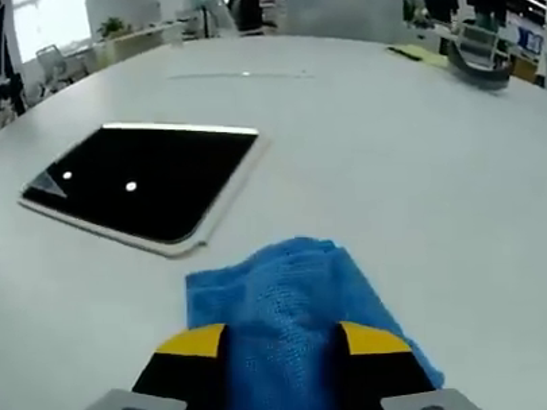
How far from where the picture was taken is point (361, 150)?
0.253 meters

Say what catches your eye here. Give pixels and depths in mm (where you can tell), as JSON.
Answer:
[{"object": "mirror", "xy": [143, 181]}, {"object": "cleaning cloth", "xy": [285, 336], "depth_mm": 98}, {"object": "table", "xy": [428, 169], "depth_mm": 228}]

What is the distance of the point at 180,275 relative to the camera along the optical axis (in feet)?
0.501

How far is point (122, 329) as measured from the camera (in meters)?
0.124

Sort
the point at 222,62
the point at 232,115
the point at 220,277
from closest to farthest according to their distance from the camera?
1. the point at 220,277
2. the point at 232,115
3. the point at 222,62

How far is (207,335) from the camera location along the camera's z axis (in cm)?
9.1

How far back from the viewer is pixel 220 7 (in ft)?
5.753

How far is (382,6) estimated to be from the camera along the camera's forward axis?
838 millimetres

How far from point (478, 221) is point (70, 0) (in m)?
6.129

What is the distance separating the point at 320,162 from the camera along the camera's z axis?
237 mm

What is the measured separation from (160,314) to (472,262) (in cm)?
18.7

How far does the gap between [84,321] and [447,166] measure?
306 millimetres

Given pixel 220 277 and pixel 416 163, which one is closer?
pixel 220 277

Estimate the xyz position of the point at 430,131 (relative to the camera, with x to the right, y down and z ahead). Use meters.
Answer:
(0.181, -0.084, 0.287)

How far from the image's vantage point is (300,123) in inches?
11.80

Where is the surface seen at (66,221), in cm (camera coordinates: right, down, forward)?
(-16.7, 1.4, 18.7)

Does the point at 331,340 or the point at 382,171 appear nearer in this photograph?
the point at 331,340

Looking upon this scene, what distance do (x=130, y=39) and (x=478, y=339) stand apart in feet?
14.093
